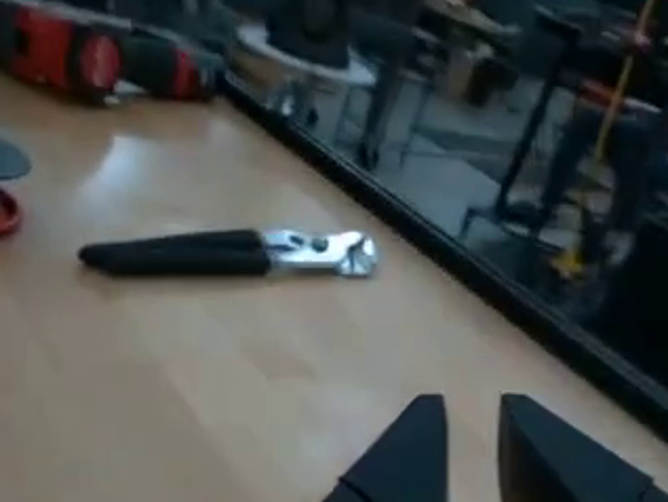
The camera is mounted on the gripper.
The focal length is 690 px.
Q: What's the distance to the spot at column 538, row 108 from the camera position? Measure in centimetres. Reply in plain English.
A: The spot at column 538, row 108 appears at a camera distance of 306.2 cm.
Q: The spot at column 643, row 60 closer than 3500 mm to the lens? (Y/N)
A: Y.
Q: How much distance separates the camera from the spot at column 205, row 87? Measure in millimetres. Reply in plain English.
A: The spot at column 205, row 87 has a depth from the camera of 698 mm.
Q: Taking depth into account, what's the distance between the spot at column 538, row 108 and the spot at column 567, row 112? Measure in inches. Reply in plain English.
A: A string stretched from the spot at column 538, row 108 to the spot at column 567, row 112 would measure 5.3 in.
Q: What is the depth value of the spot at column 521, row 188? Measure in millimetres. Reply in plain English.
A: From the viewpoint of this photo, the spot at column 521, row 188 is 3293 mm away.
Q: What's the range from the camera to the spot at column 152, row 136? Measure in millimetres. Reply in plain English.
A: From the viewpoint of this photo, the spot at column 152, row 136 is 577 mm away.
